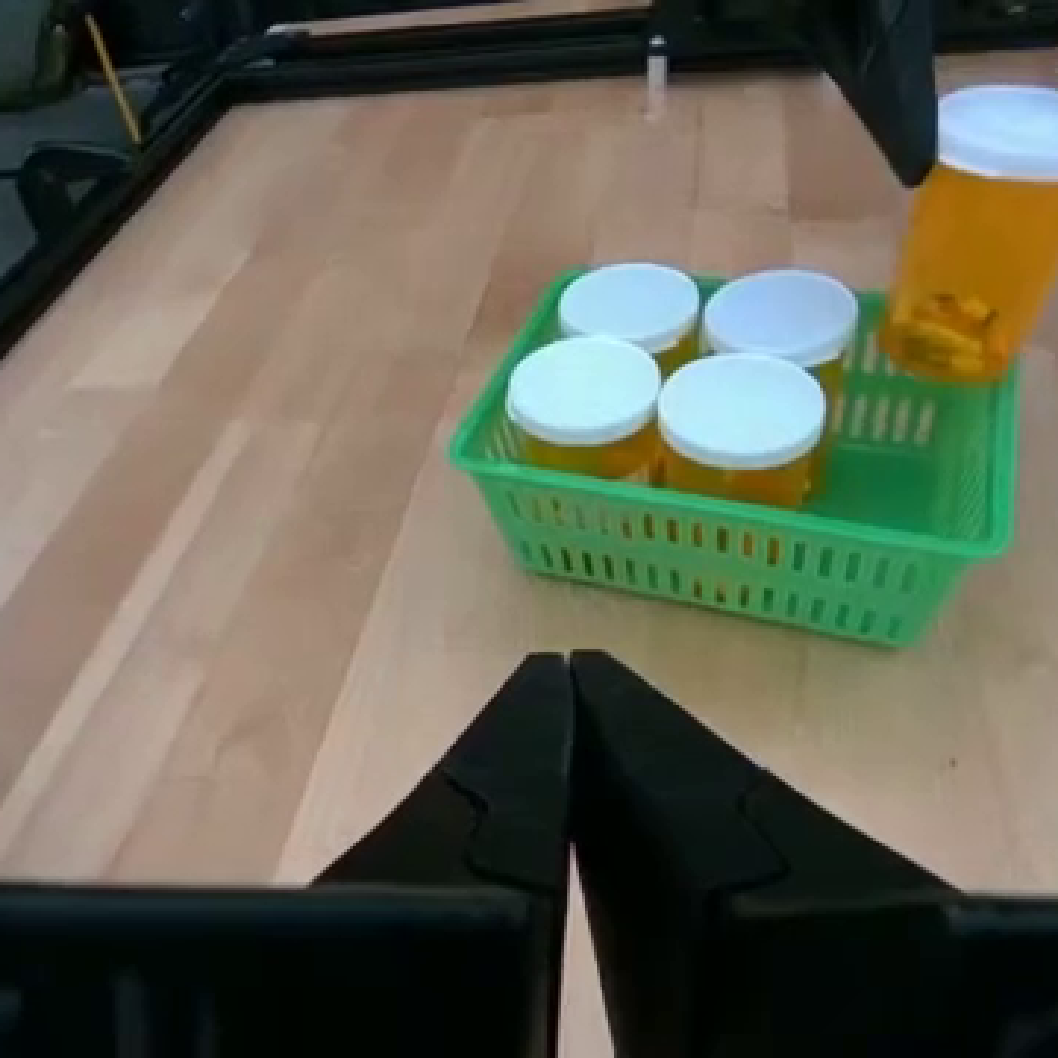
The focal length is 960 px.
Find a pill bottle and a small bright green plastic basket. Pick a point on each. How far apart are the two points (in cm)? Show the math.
Pill bottle: pixel (1035, 142), depth ~ 22.7 cm
Small bright green plastic basket: pixel (844, 568), depth ~ 25.5 cm
Gap in the image plane ~ 10.9 cm
Depth gap = 25.5 - 22.7 = 2.8 cm
Distance = sqrt(gap in the image plane**2 + depth gap**2) = sqrt(10.9**2 + 2.8**2) = 11.3 cm
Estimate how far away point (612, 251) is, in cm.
46.8
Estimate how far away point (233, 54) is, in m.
0.715
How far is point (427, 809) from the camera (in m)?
0.069
